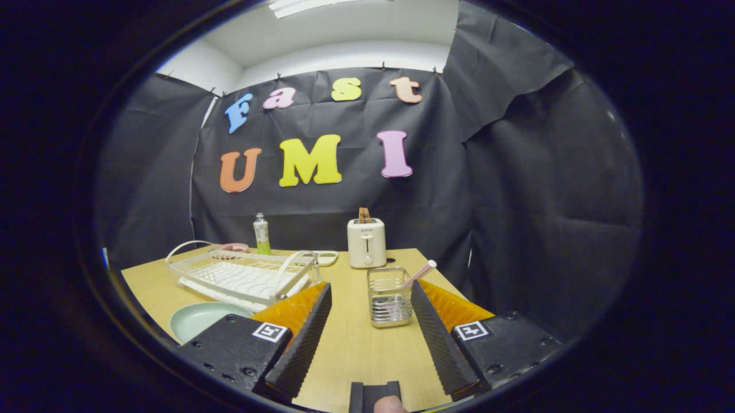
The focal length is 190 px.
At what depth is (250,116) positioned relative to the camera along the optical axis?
821 mm

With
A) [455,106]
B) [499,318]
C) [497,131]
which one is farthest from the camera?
[455,106]

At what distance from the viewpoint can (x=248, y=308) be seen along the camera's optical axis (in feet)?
0.73

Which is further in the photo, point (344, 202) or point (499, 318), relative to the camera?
point (344, 202)

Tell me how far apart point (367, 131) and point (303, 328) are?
3.183 feet

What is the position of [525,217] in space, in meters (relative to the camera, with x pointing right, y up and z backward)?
(0.534, -0.025, -0.482)

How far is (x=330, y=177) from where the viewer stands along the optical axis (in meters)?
0.87

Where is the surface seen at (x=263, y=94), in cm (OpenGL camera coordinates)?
(-74.1, 91.0, -81.9)

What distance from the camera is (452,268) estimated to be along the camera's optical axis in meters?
0.90

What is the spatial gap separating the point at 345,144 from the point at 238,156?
66.3 centimetres

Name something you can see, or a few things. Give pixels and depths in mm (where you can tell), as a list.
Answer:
- small metal wire basket (390, 296)
- light wooden desk (356, 345): 196 mm
- white wire dish rack (240, 276)

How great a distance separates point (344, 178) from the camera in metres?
0.88

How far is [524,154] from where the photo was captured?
44.1cm

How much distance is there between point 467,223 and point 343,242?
25.40 inches

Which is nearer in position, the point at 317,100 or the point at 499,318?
the point at 499,318

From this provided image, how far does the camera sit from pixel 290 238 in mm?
860

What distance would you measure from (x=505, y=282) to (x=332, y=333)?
0.70 m

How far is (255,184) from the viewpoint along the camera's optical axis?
0.84m
